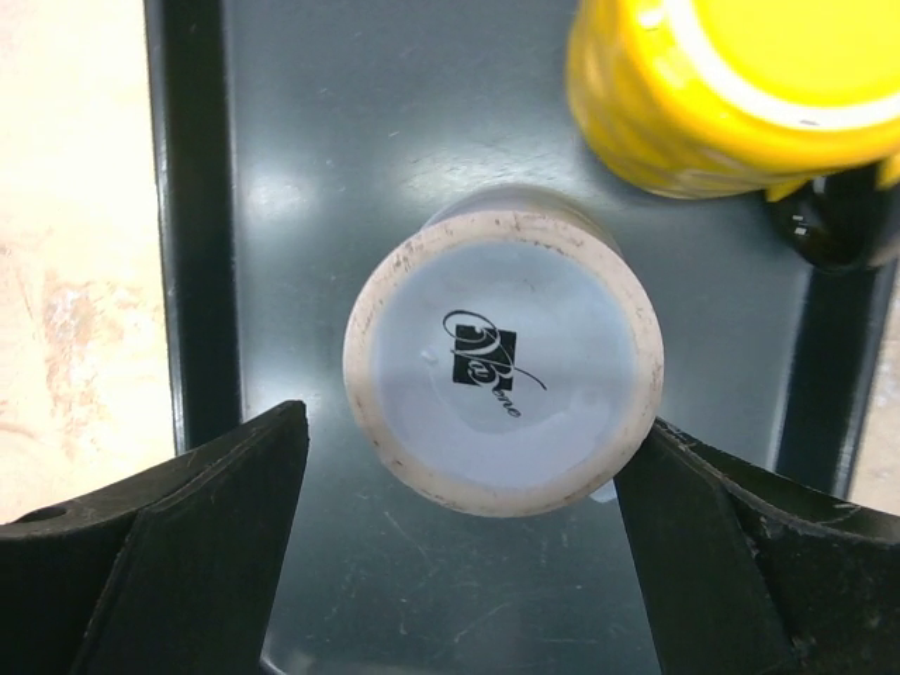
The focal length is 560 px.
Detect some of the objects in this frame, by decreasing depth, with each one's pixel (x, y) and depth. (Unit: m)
- black tray: [297, 142]; 0.201 m
- yellow mug: [689, 99]; 0.110 m
- white ceramic cup: [506, 357]; 0.108 m

